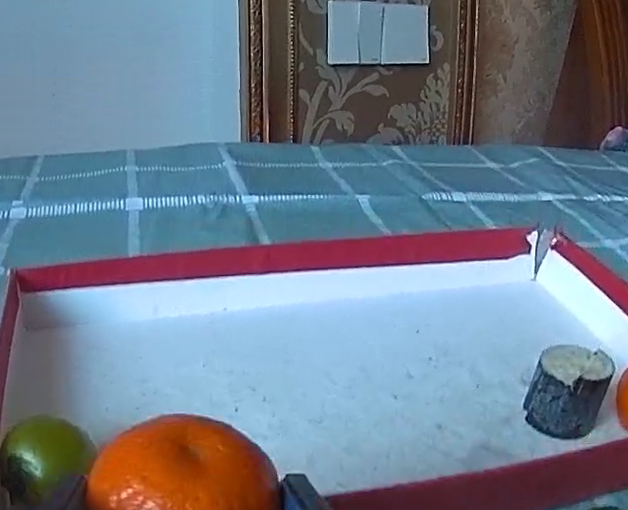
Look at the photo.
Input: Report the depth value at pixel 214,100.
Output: 92.9 centimeters
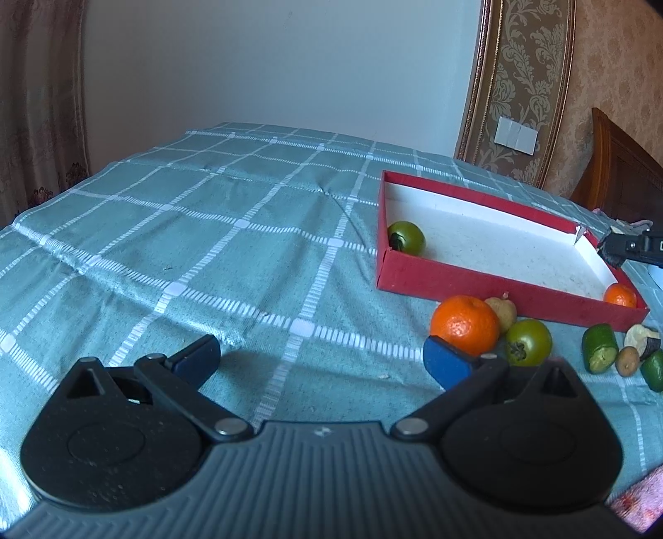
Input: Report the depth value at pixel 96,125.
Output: 75.7 centimeters
